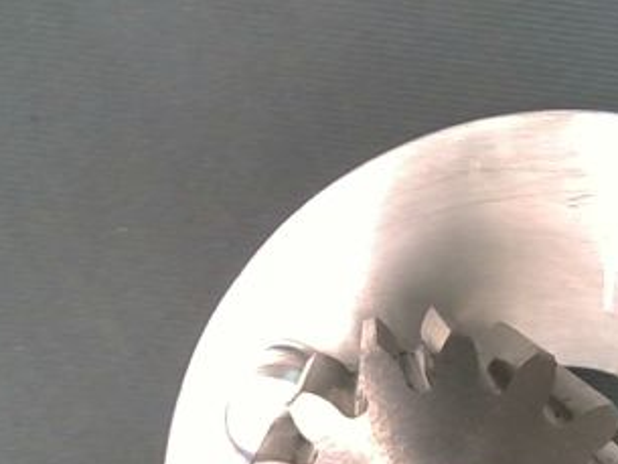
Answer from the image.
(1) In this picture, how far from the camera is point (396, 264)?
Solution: 12.4 cm or so.
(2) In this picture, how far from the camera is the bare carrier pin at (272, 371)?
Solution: 12.4 cm or so.
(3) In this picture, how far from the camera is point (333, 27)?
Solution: 13.7 cm or so.
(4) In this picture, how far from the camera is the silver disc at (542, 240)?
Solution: 12.3 cm or so.
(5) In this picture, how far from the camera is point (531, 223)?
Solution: 12.3 cm or so.
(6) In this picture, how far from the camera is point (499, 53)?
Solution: 13.7 cm or so.
